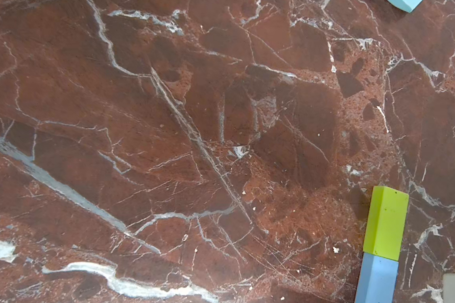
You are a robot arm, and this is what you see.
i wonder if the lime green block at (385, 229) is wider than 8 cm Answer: No
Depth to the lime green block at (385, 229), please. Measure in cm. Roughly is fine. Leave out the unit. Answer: 24
